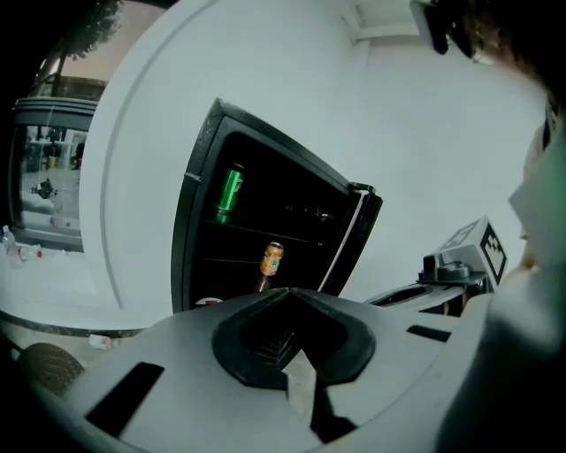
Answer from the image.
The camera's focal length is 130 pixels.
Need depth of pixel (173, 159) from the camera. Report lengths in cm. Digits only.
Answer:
33.3
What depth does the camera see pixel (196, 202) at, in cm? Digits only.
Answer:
15.2
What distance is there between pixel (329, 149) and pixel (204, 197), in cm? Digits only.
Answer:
83.6
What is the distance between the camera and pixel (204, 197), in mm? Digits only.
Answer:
158
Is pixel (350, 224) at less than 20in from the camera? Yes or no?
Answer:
Yes.
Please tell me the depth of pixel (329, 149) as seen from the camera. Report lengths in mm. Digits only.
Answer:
757
